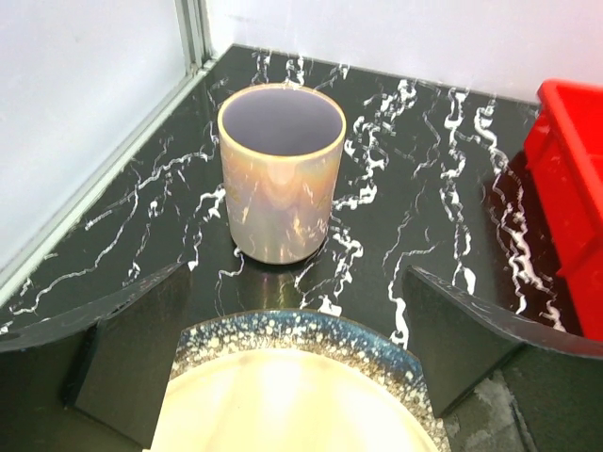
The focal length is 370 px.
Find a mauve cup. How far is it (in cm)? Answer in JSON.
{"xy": [281, 131], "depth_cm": 29.0}
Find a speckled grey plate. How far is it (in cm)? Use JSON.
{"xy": [344, 341], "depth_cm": 25.3}
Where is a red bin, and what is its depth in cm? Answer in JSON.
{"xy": [563, 141], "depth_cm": 33.1}
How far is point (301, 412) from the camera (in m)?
0.23
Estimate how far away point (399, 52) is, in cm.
51.7
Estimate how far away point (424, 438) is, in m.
0.22
